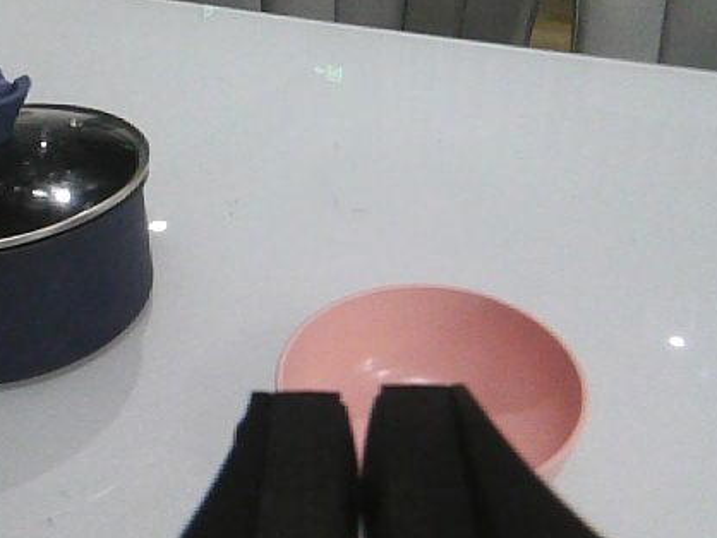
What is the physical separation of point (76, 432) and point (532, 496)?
1.211 feet

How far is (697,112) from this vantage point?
75.4 cm

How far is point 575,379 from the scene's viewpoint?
0.384 meters

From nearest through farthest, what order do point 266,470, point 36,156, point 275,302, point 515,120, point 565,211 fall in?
point 266,470
point 36,156
point 275,302
point 565,211
point 515,120

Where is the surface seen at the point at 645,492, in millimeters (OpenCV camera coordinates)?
(130, 101, 395)

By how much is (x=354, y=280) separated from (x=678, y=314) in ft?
0.635

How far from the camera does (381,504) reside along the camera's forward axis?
93 millimetres

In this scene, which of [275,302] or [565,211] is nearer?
[275,302]

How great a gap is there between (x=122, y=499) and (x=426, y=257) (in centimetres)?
25.1

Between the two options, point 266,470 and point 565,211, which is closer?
point 266,470

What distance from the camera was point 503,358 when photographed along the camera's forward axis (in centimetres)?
41.9

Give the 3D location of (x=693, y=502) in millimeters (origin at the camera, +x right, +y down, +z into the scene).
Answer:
(150, 104, 391)

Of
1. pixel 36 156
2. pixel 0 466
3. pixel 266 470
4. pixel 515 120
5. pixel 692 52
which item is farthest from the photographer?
pixel 692 52

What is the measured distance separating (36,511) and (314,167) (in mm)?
354

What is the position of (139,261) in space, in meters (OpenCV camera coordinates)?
(-0.122, -0.004, 0.468)

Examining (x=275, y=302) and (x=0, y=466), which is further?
(x=275, y=302)

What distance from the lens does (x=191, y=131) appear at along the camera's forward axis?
2.340 ft

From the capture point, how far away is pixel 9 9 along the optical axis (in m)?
0.983

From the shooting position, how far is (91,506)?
0.382 metres

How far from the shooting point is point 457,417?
0.108 m

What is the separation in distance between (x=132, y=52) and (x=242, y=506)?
85.3 centimetres

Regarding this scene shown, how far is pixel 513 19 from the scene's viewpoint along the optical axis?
1.237 meters

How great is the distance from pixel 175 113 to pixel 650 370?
18.37 inches
